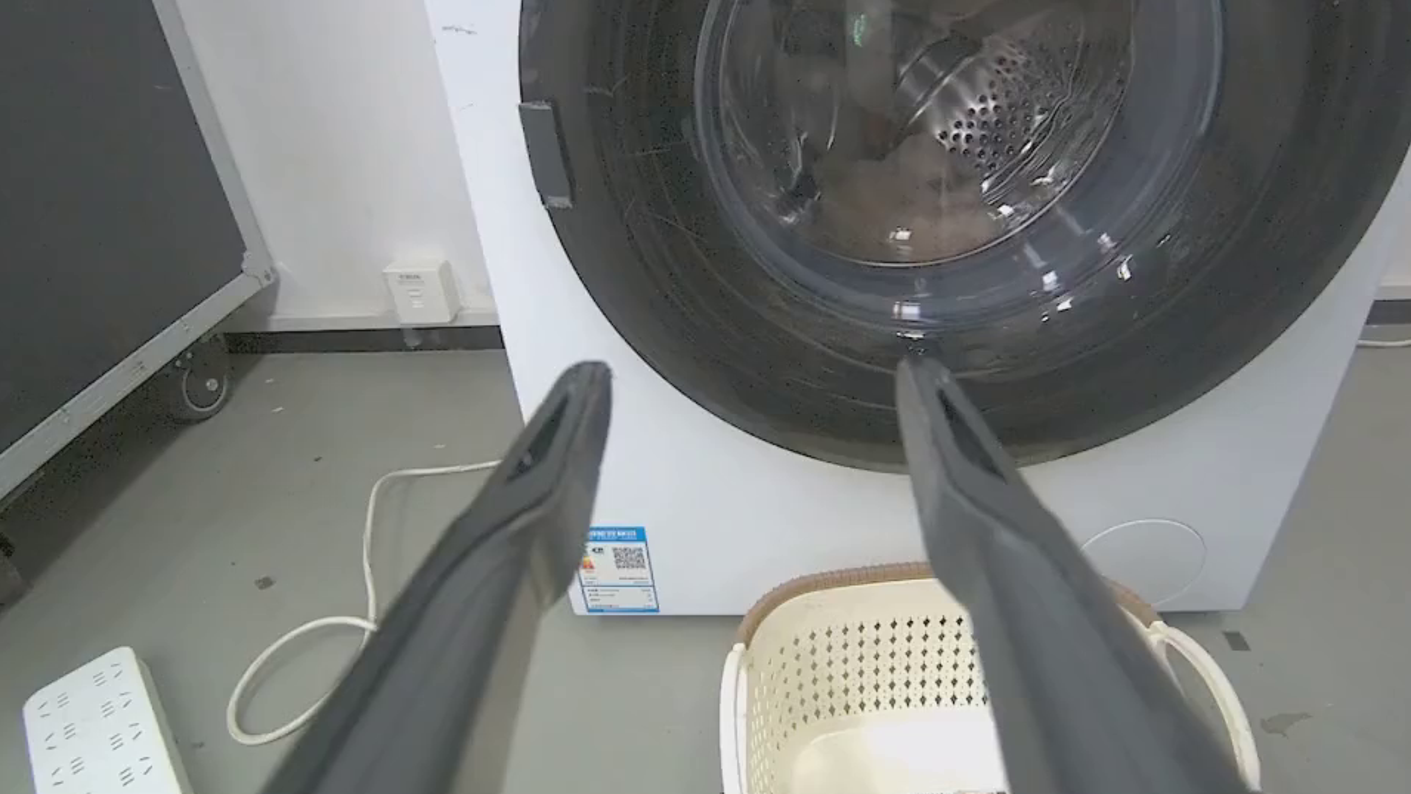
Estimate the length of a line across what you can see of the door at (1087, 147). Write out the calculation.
Actual size ≈ 47.6 cm
Edges: (559, 147), (1407, 147)
Apparent size = 1407 − 559 = 848 px
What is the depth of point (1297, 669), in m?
0.619
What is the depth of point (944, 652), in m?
0.574
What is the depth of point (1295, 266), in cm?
42.2
